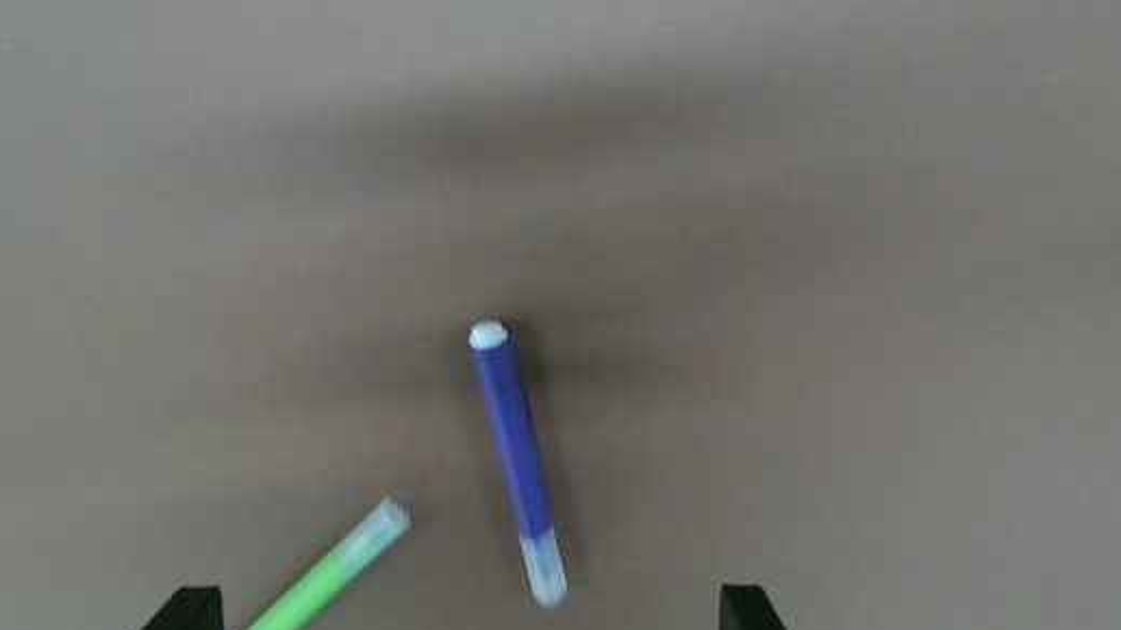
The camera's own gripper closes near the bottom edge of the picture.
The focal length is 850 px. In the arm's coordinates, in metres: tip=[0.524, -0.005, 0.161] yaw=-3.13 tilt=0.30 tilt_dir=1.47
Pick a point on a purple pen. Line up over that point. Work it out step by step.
Purple pen: pixel (492, 348)
Where the gripper would land: (512, 277)
Offset right in the image ≈ -0.008 m
Offset up in the image ≈ -0.026 m
Image right, in the arm's axes = (cos(yaw), sin(yaw)) = (cos(-3.13), sin(-3.13)) = (-1.000, -0.012)
Image up, in the arm's axes = (-sin(yaw), cos(yaw)) = (0.012, -1.000)
Move = offset right × image right + offset up × image up = -0.008 × (-1.000, -0.012) + (-0.026) × (0.012, -1.000) = (0.008, 0.026) m
New position = tip + move = (0.524, -0.005) + (0.008, 0.026) = (0.532, 0.021) m
Distance to move = √(0.008² + 0.026²) = 0.027 m
Lined up to begin with (within 0.02 m)? 0.027 ≥ 0.02, so no
